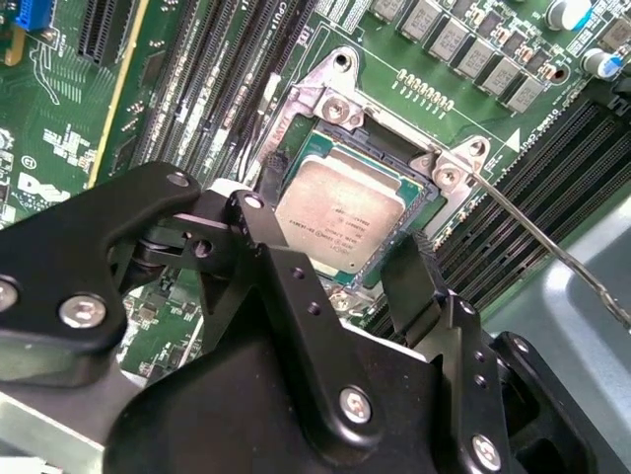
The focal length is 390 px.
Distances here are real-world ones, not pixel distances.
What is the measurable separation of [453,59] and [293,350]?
3.87 inches

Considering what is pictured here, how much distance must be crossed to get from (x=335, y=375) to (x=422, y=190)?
0.093 m

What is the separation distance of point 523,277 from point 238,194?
128mm

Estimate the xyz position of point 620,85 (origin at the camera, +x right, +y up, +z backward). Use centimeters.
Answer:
(9.1, 4.4, -11.4)

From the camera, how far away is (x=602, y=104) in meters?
0.118

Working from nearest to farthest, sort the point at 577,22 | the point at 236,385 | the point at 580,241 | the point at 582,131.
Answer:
the point at 236,385 < the point at 577,22 < the point at 582,131 < the point at 580,241

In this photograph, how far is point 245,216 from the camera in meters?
0.104

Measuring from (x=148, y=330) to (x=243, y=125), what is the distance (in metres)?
0.118

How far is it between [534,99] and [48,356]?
0.146m

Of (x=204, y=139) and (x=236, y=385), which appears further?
(x=204, y=139)

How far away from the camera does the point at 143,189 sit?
0.093 m

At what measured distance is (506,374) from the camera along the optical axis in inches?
4.10

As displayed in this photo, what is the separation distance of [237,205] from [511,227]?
108 millimetres

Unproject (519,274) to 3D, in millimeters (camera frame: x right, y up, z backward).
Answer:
(88, -17, -166)

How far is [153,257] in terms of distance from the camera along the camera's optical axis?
0.097 meters

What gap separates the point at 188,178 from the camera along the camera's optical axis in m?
0.106

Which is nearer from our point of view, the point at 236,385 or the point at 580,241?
the point at 236,385

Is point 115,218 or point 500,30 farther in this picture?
point 500,30

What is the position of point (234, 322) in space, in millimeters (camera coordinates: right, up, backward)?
(-20, -22, -97)

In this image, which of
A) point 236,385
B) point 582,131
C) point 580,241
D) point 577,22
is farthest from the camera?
point 580,241

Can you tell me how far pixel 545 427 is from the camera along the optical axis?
9.1cm

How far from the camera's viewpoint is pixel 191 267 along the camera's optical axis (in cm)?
10.3

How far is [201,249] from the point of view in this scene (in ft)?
0.346
